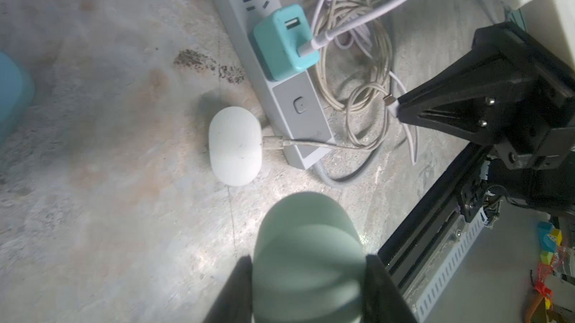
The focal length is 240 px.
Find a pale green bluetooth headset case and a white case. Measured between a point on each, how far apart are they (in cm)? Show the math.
Pale green bluetooth headset case: pixel (305, 243), depth ~ 8.0 cm
White case: pixel (235, 146), depth ~ 18.4 cm
Difference in the image plane ~ 5.8 cm
Depth difference = 18.4 - 8.0 = 10.4 cm
Straight-line distance = sqrt(difference in the image plane**2 + depth difference**2) = sqrt(5.8**2 + 10.4**2) = 11.9 cm
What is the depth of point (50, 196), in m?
0.156
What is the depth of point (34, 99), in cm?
15.2
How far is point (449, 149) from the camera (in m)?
0.400
